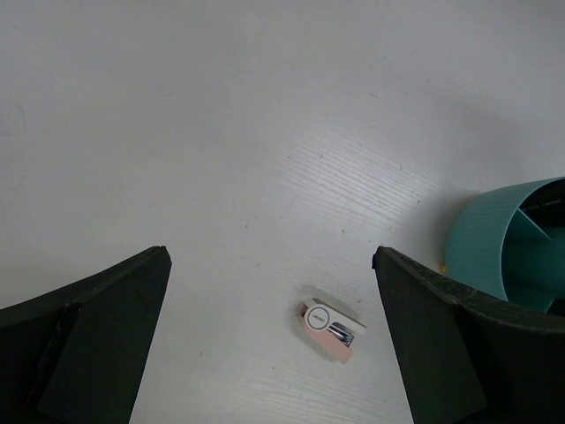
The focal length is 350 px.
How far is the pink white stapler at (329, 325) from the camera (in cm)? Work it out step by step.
True size ≈ 3.4 cm
Opposite edges: (320, 343), (337, 311)
Size in pixels = √((337 - 320)² + (343 - 311)²) = 36 px
Distance from the camera = focal length · true size / size in pixels = 350 · 3.4 / 36 = 33.1 cm
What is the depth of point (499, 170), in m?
0.385
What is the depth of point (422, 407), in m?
0.100
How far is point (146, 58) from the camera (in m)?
0.327
